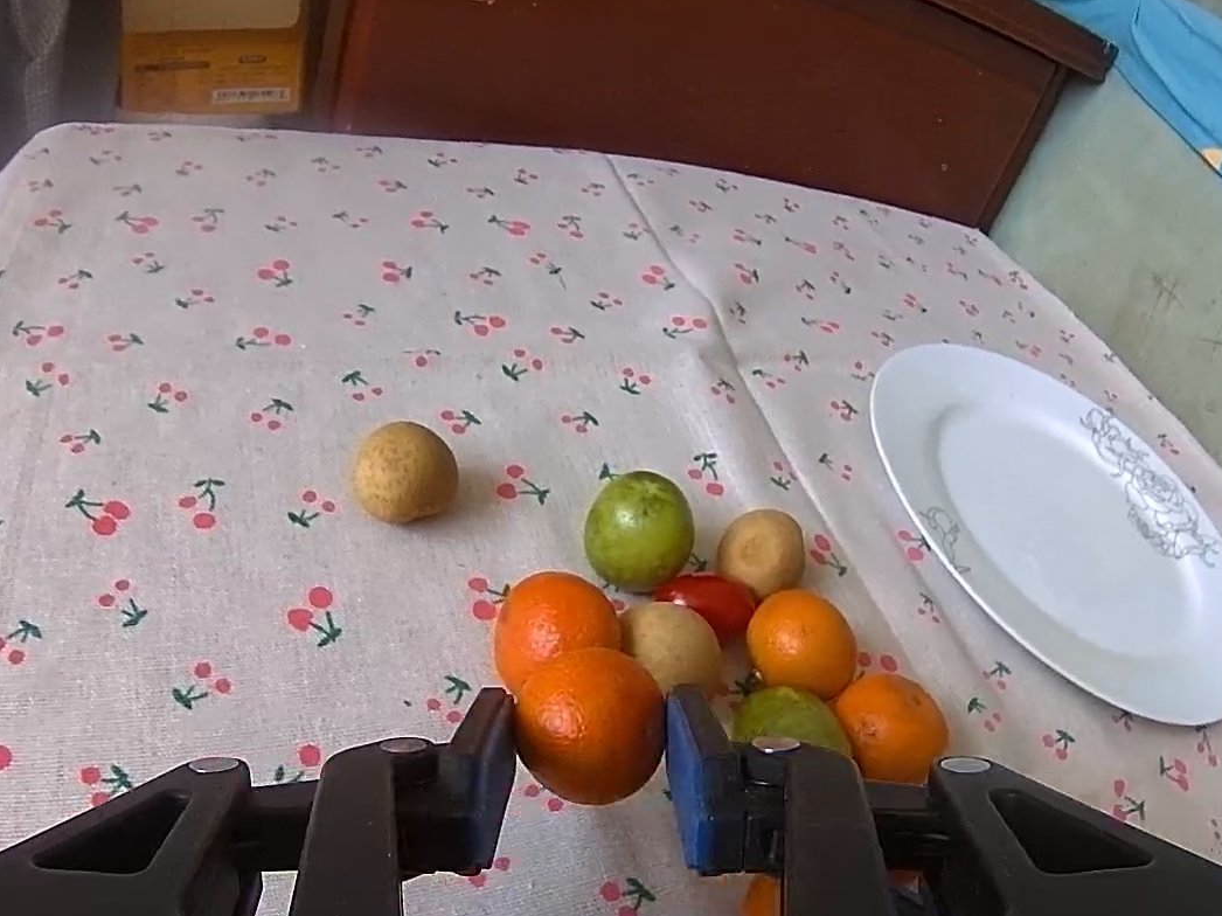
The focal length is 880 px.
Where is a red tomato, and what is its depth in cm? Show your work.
Location: (722, 598)
Opposite edges: (676, 577), (748, 623)
Span in the image = sqrt((748 - 676)**2 + (623 - 577)**2) = 85 px
True span ~ 2.2 cm
Depth = focal length * true span / span in the image = 880 * 2.2 / 85 = 22.8 cm
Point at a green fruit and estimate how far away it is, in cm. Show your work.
Location: (638, 529)
Opposite edges: (590, 506), (688, 555)
Span in the image = sqrt((688 - 590)**2 + (555 - 506)**2) = 110 px
True span ~ 2.9 cm
Depth = focal length * true span / span in the image = 880 * 2.9 / 110 = 23.2 cm
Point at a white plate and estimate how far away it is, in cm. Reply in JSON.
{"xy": [1053, 514], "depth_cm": 32.1}
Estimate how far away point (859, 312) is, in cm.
39.0
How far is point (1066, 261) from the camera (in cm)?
50.2
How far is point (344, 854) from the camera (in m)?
0.076
